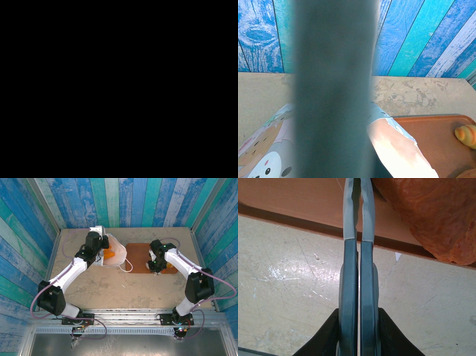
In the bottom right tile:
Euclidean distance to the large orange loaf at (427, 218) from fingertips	8.8cm
